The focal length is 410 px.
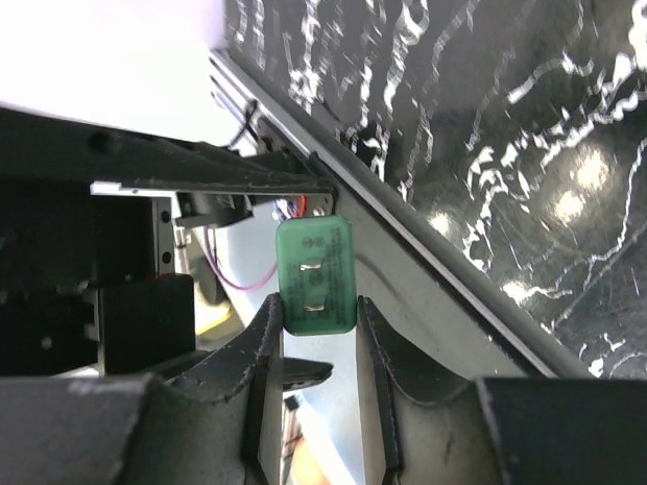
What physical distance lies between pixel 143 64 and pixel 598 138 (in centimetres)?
65.1

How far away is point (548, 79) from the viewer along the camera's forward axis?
0.230 meters

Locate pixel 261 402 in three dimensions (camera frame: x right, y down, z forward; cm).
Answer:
(-1.1, 2.8, 7.2)

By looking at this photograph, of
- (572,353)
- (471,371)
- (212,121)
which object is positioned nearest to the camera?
(572,353)

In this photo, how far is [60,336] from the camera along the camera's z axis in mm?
162

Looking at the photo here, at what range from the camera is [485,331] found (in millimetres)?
320

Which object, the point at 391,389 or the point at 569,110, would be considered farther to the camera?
the point at 569,110

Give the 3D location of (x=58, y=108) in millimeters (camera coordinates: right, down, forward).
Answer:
(-406, -205, 629)

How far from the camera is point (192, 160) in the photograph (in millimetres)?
148

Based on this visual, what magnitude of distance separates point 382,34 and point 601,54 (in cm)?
17.4

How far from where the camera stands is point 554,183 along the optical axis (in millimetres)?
242

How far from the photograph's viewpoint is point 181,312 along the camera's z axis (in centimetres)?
19.7

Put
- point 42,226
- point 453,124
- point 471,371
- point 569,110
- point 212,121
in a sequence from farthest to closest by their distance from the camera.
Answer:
1. point 212,121
2. point 471,371
3. point 453,124
4. point 569,110
5. point 42,226

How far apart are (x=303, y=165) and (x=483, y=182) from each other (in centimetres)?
25.3

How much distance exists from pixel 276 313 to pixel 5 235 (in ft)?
0.306

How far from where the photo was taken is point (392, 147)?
14.12 inches

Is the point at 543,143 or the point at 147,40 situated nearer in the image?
the point at 543,143

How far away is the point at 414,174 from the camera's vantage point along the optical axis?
0.344 meters

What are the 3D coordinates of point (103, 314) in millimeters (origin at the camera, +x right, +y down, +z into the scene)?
(-89, 29, 165)

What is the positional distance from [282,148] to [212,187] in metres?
0.379

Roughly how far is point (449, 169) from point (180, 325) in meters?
0.222

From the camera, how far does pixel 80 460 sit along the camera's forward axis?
1.16 inches

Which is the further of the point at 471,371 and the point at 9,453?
the point at 471,371
